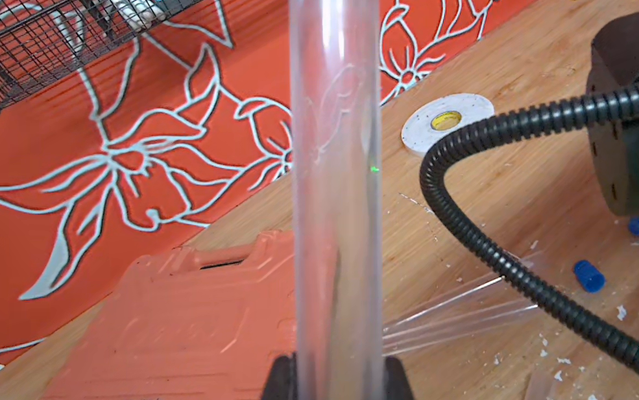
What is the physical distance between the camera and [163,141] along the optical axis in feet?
2.02

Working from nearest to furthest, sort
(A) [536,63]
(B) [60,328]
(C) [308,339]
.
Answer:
(C) [308,339], (A) [536,63], (B) [60,328]

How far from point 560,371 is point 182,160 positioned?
0.52 metres

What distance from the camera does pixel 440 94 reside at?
628 mm

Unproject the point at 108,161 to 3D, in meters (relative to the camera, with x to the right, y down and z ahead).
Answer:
(-0.279, -0.052, 0.602)

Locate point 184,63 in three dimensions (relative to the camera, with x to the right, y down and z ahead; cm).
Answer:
(-18.0, -17.5, 58.4)

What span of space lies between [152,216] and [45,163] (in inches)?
5.77

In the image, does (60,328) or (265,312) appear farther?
(60,328)

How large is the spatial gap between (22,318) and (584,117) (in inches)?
28.50

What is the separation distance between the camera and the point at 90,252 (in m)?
0.64

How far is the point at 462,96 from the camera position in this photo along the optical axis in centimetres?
57.7

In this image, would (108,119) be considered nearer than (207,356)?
No

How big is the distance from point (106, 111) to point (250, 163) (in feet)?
0.68

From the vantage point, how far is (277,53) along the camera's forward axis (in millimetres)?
624

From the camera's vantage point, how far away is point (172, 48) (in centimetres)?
57.2

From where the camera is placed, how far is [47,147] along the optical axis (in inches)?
22.35

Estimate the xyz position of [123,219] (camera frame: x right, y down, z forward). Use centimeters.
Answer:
(-27.1, 2.0, 64.0)

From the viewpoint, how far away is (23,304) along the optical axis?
0.64m

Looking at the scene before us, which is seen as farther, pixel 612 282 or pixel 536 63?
pixel 536 63

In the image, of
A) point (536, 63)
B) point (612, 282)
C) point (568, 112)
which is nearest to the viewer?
point (568, 112)

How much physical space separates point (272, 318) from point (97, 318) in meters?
0.23

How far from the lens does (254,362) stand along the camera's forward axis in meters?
0.36

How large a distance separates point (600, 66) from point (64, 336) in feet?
2.19
